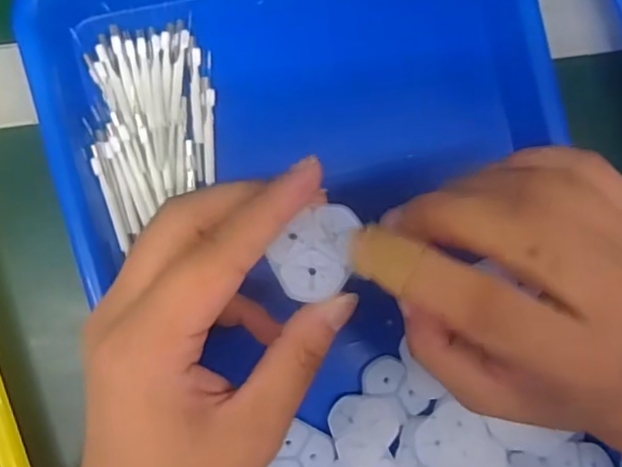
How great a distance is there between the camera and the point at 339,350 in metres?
0.324

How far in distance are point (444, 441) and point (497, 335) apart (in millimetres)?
132

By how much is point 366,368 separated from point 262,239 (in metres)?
0.135

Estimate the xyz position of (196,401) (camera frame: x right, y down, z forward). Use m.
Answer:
(-0.039, 0.057, 0.207)

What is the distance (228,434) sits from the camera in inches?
8.33

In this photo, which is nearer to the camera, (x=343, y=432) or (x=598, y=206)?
(x=598, y=206)

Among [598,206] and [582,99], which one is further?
[582,99]

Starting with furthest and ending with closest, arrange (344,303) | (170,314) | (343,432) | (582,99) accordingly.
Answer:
1. (582,99)
2. (343,432)
3. (344,303)
4. (170,314)

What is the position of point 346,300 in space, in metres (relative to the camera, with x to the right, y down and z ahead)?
(0.014, 0.026, 0.228)

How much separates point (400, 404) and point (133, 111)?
0.655ft

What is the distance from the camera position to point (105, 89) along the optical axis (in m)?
0.305

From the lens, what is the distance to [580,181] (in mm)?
223

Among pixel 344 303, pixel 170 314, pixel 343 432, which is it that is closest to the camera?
pixel 170 314

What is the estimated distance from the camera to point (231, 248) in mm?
210

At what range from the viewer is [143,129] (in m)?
0.300

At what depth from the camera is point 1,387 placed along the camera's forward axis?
282mm

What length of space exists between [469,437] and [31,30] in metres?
0.282

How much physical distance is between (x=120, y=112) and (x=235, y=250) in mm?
129

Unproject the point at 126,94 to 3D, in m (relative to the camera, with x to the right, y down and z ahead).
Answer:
(-0.089, -0.066, 0.304)

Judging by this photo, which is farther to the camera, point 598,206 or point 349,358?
point 349,358

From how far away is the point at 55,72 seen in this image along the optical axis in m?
0.293

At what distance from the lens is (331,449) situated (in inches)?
12.23
